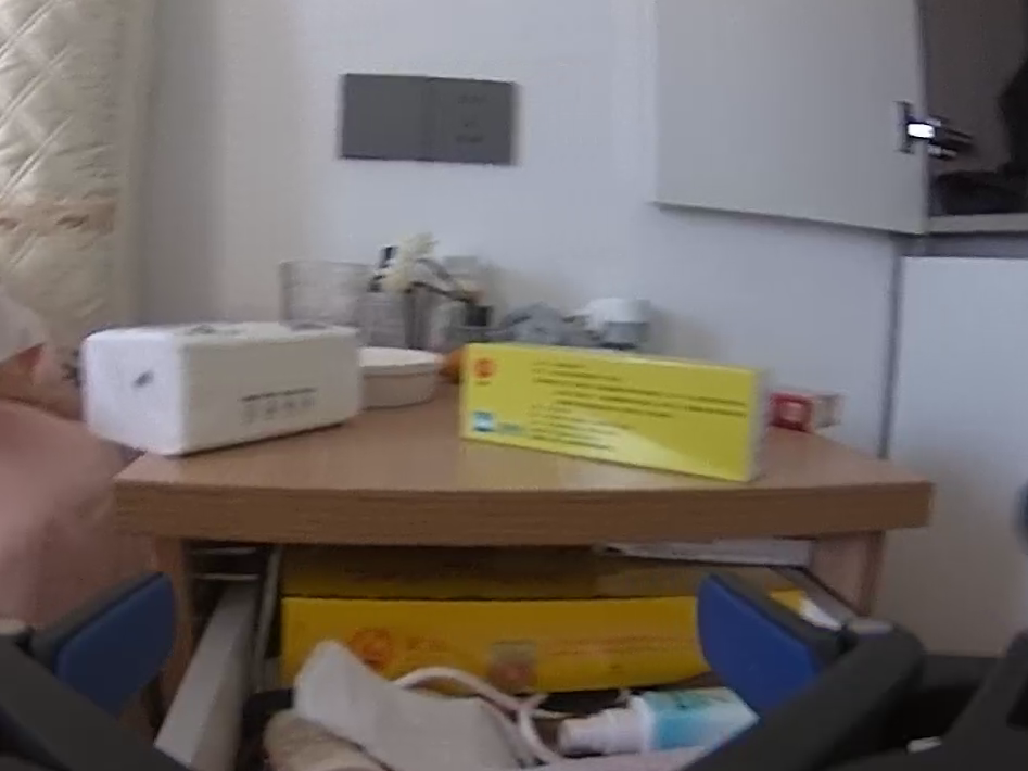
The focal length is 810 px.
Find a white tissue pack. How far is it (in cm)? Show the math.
Location: (224, 394)
Opposite edges: (219, 323), (225, 447)
Apparent span = √((225 − 219)² + (447 − 323)²) = 124 px
Physical span ≈ 6.1 cm
Depth = focal length × physical span ÷ apparent span = 810 × 6.1 ÷ 124 = 39.8 cm
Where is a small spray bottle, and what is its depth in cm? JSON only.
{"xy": [654, 722], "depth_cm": 34.7}
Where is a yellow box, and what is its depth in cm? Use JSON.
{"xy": [610, 407], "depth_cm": 39.7}
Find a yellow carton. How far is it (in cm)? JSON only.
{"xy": [491, 624], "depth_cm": 36.8}
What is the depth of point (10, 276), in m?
0.599
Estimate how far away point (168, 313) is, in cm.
76.2
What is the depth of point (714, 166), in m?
0.784
